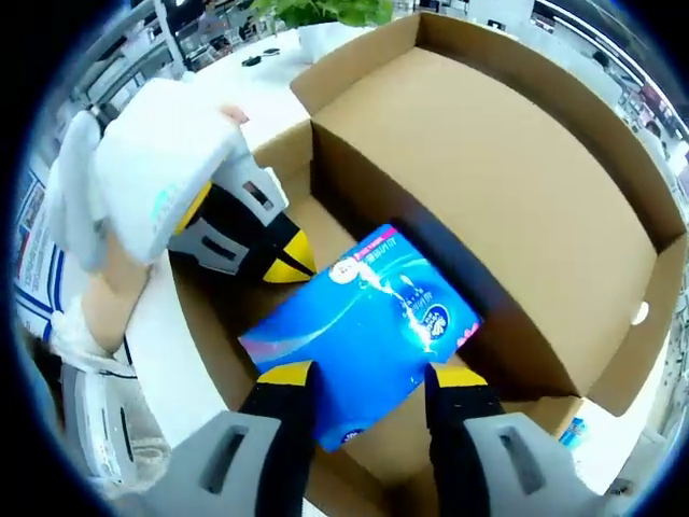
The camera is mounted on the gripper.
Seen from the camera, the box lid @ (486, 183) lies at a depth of 0.114 metres.
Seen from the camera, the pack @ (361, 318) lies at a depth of 0.131 metres.
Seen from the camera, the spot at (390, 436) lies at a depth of 0.148 metres.
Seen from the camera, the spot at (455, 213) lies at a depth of 0.116 metres.
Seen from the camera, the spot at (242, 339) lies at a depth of 0.129 metres.
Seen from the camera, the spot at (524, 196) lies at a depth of 0.106 metres.
